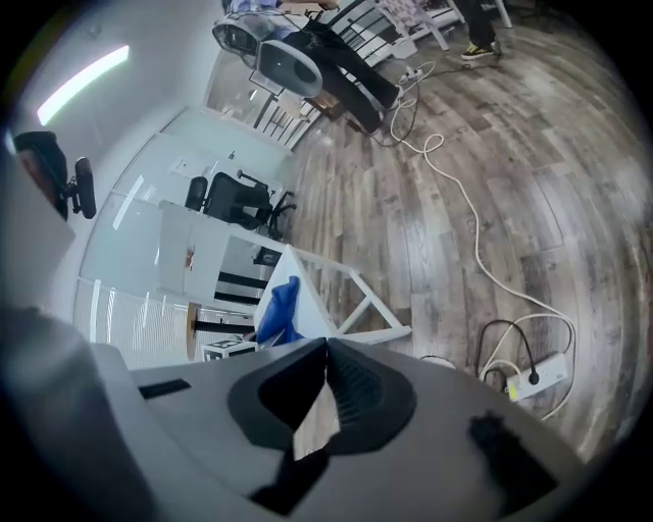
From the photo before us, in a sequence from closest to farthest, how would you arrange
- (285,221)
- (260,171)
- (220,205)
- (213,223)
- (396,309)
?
(213,223) → (396,309) → (220,205) → (285,221) → (260,171)

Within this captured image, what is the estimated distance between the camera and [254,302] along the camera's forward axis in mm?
1492

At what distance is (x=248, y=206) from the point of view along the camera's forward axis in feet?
4.602

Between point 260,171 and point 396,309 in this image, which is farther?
point 260,171

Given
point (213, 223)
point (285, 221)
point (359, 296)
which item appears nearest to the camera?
point (213, 223)

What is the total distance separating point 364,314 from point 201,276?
0.702m

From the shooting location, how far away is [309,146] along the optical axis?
6.715 feet

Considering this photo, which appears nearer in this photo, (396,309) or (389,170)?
(396,309)

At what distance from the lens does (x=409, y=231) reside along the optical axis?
0.634 m

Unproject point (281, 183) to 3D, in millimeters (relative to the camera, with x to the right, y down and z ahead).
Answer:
(-881, -1467, 2566)

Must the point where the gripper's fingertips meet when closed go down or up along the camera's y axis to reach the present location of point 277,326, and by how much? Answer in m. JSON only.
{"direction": "down", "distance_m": 0.100}

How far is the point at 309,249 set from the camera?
126.1 centimetres

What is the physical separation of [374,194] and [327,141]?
136.2cm

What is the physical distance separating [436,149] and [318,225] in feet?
3.101

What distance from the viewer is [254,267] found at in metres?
2.000

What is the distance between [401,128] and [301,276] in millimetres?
1135

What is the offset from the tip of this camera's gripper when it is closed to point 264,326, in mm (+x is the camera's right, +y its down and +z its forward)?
(-143, 97, 222)

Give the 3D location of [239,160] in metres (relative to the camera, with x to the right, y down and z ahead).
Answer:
(-1.500, -1.710, 2.069)

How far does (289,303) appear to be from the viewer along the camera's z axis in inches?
14.82

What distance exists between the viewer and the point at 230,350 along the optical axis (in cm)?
20.4

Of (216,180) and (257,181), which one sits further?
(257,181)

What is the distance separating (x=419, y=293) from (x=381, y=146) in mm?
985

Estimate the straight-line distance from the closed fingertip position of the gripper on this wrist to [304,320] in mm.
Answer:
252

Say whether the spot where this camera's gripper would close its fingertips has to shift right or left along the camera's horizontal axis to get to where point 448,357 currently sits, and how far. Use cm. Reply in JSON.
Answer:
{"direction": "right", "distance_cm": 41.7}

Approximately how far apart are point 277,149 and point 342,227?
2.944 m

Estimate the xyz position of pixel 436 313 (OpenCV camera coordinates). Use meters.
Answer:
(0.389, 0.185, 0.477)

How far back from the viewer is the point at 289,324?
370 mm
